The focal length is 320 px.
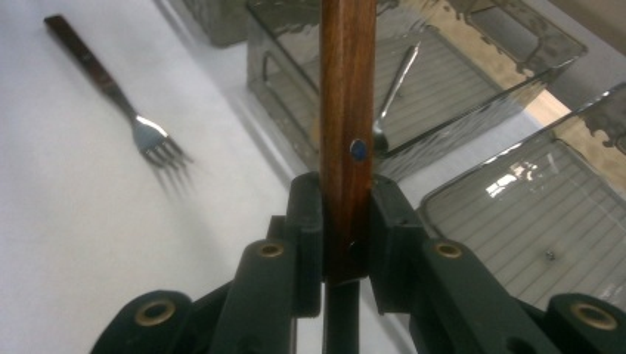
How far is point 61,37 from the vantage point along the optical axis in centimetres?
26.6

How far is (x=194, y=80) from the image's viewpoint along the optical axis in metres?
0.28

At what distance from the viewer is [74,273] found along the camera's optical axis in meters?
0.19

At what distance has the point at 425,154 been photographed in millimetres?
232

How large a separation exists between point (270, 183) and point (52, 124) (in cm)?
16.5

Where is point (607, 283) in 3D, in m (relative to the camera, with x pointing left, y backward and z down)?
(-0.232, -0.251, 0.084)

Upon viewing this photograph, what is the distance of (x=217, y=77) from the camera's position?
0.29 metres

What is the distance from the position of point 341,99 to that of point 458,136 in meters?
0.21

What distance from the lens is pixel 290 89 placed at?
223mm

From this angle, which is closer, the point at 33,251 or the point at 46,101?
the point at 33,251

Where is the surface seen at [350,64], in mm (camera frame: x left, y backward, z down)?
(-8, -71, -25)

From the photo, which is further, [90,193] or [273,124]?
[273,124]

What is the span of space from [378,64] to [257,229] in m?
0.22

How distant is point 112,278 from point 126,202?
5.0cm

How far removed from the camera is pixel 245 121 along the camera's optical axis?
0.874ft

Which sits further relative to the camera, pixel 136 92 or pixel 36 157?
pixel 136 92

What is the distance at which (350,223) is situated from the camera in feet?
0.25

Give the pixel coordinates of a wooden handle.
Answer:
[344,111]
